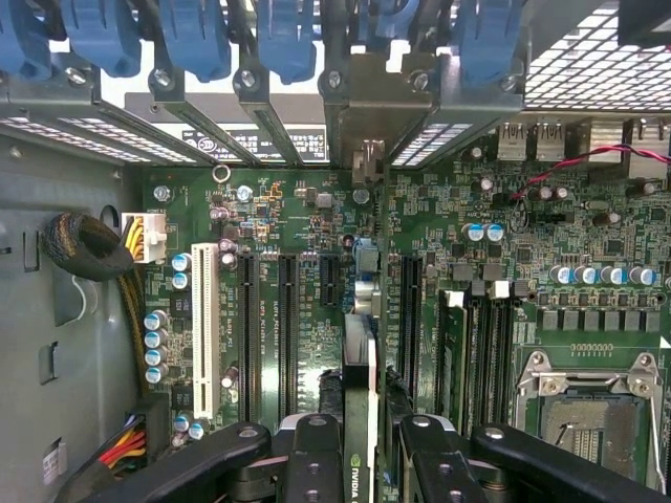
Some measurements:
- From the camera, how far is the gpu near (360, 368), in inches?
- Close to 4.9in.
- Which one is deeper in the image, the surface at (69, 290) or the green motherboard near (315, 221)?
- The green motherboard near (315, 221), it's more distant.
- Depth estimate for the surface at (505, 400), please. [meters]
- 0.212m.
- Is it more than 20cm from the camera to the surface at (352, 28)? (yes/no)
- no
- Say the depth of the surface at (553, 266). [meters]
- Depth: 0.208m.
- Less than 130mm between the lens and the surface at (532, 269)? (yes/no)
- no
